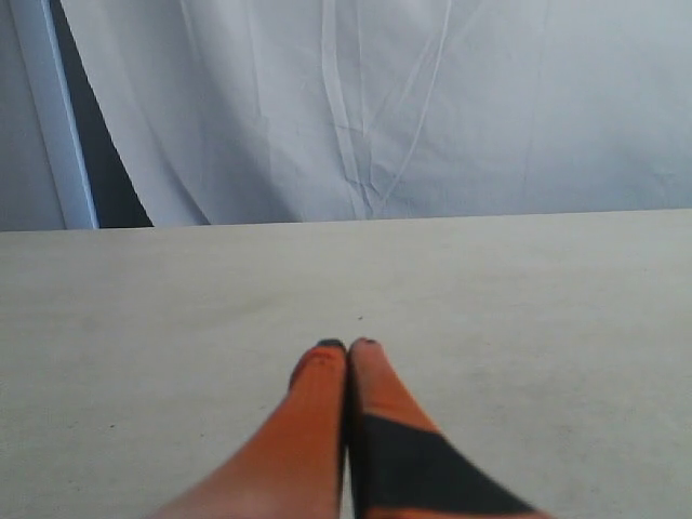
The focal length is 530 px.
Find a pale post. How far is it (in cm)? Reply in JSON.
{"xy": [60, 120], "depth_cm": 78.1}
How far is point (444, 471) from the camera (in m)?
0.069
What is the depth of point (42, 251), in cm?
63.6
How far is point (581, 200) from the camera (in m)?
0.846
